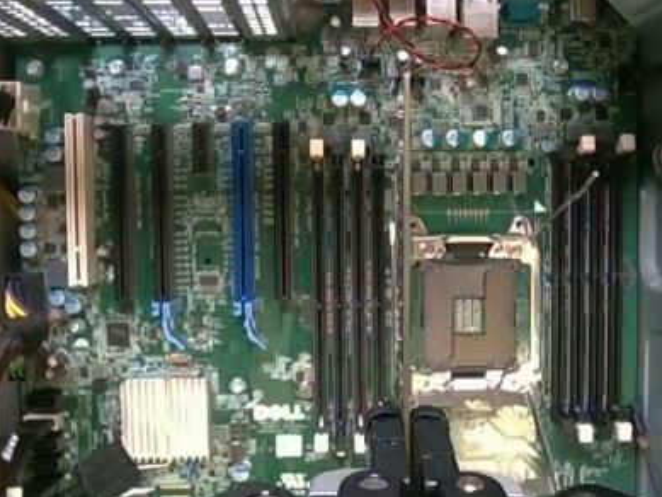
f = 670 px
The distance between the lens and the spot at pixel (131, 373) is 35.3 centimetres.
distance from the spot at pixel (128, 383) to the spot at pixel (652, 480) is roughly 27.1 centimetres
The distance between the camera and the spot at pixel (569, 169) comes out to 34.4 centimetres.
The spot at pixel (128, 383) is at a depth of 34.4 centimetres.
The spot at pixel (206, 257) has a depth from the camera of 35.0 centimetres.
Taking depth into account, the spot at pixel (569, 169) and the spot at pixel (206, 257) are 19.4 centimetres apart.
